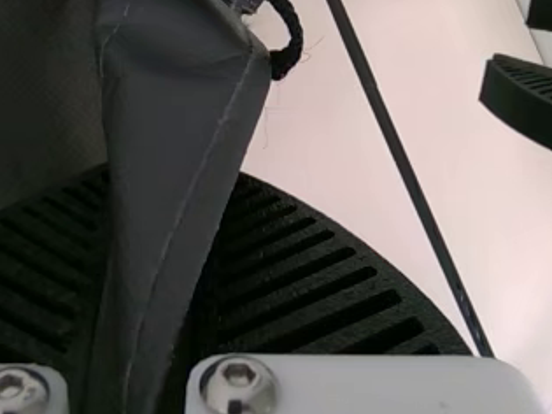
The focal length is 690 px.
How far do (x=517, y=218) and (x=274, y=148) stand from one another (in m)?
0.294

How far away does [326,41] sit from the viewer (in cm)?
52.3

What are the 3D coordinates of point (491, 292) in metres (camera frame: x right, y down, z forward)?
(0.179, 0.069, 0.603)

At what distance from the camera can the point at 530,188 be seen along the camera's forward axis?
0.681m

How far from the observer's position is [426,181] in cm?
57.4

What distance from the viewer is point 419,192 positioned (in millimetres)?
566

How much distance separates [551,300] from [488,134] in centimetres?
16.2

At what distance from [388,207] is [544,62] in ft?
1.111

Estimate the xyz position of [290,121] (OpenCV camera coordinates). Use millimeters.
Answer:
(9, -60, 483)

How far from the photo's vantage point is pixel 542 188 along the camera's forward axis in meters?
0.697

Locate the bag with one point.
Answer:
(177, 90)

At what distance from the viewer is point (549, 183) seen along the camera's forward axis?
706mm

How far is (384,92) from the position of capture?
56.0cm

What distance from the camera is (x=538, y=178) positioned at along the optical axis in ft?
2.281
